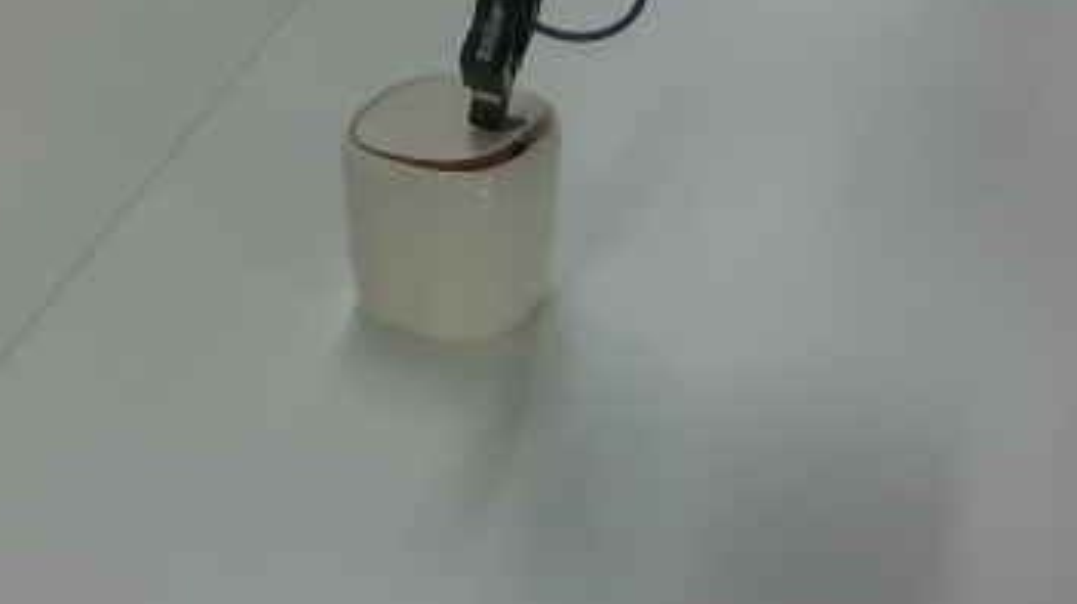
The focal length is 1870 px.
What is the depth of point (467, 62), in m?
1.090
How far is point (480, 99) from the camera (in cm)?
115.9
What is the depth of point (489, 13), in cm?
108.4
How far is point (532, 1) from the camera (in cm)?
109.6
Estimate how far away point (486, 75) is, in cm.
110.2
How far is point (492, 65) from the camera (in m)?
1.082
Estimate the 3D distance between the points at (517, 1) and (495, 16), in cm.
1.5
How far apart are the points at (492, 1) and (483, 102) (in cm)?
9.1
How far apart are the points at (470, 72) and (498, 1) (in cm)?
4.6
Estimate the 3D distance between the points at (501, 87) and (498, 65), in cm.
3.6
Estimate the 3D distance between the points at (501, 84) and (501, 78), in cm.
1.2
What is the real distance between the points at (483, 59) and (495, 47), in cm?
1.1
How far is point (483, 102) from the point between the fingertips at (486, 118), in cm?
2.6
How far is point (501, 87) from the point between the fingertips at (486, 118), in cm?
7.0
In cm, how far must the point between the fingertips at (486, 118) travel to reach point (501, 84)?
7.6
